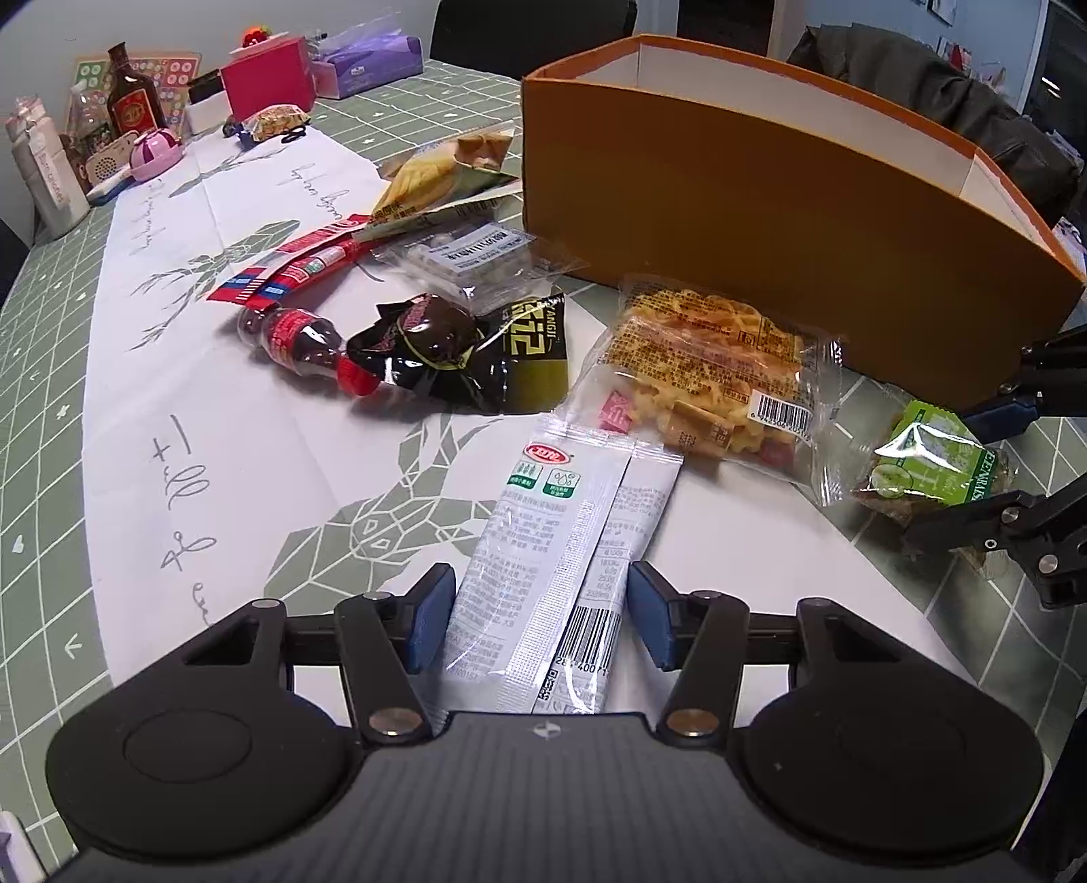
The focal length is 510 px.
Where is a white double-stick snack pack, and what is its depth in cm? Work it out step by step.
Pixel: (537, 550)
Endpoints: (472, 558), (621, 607)
Apparent size = √((621 - 472)² + (607 - 558)²) = 157 px
True size ≈ 5.3 cm
Distance from the camera = focal length · true size / apparent size = 510 · 5.3 / 157 = 17.2 cm
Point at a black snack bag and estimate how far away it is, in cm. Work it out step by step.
Pixel: (500, 360)
Endpoints: (349, 357), (565, 350)
Apparent size = √((565 - 349)² + (357 - 350)²) = 216 px
True size ≈ 9.6 cm
Distance from the camera = focal length · true size / apparent size = 510 · 9.6 / 216 = 22.7 cm
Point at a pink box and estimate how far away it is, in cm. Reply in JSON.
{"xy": [270, 72], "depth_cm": 47.8}
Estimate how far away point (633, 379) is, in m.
0.21
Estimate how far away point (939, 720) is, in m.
0.05
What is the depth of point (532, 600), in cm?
15.8
